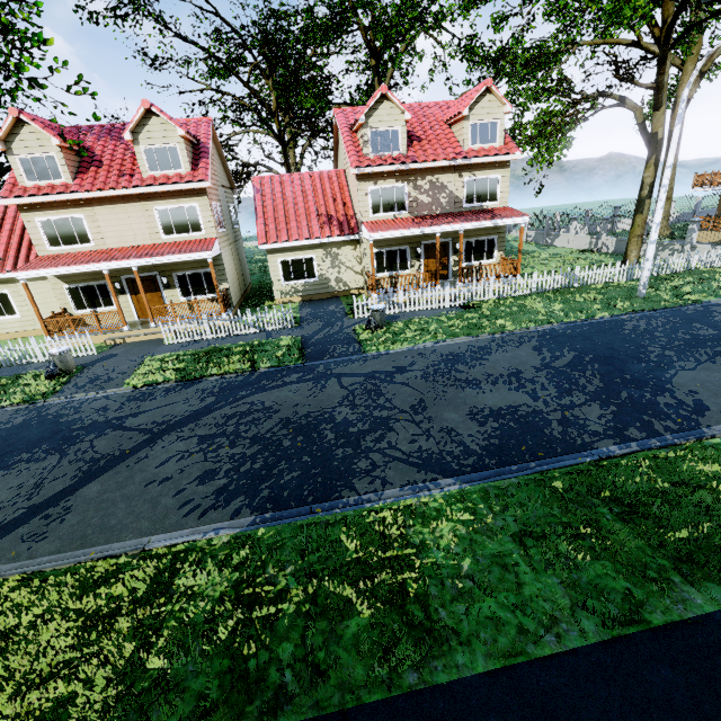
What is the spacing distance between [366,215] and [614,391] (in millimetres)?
13673

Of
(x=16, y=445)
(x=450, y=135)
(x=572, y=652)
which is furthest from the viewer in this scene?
(x=450, y=135)

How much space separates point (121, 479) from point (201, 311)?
10711mm

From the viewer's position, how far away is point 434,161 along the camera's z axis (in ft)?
57.2

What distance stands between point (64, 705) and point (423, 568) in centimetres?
441

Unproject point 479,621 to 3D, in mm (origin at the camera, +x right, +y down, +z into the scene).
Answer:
(1466, 3216, 4445)

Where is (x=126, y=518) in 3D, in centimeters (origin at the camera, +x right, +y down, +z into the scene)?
(-434, 294, 670)

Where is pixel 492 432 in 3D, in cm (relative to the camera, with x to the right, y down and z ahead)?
(297, 160, 809)

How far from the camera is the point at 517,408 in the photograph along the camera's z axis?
8859 mm

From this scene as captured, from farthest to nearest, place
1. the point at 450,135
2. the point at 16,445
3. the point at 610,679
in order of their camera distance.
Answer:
1. the point at 450,135
2. the point at 16,445
3. the point at 610,679

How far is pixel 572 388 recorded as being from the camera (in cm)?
950

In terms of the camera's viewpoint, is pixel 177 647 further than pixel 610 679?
Yes

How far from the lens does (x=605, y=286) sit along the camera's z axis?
17547 mm

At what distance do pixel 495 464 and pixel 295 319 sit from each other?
40.7 ft

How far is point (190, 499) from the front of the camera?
700 centimetres

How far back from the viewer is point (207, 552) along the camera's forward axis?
19.2ft

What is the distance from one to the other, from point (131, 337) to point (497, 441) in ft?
52.8

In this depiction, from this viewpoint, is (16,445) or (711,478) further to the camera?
(16,445)

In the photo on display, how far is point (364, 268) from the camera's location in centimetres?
1930

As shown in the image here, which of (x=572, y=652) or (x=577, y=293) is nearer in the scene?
(x=572, y=652)

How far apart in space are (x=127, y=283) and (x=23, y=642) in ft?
54.4

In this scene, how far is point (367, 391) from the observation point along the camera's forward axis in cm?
1036

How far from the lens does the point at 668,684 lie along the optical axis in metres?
3.71
